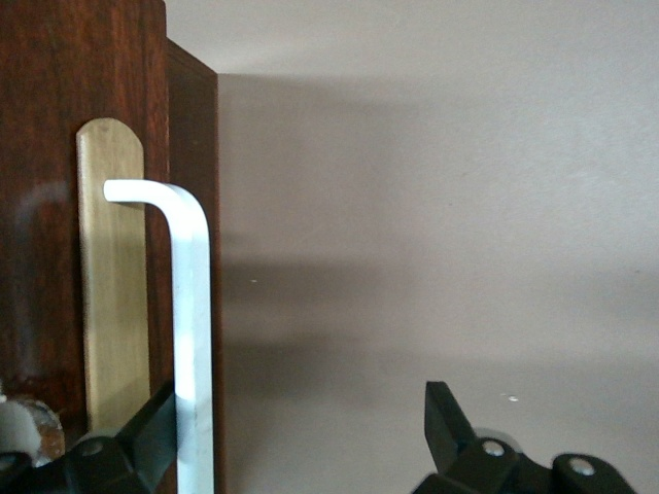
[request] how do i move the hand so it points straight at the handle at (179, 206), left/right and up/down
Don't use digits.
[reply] four centimetres left, then eight centimetres up
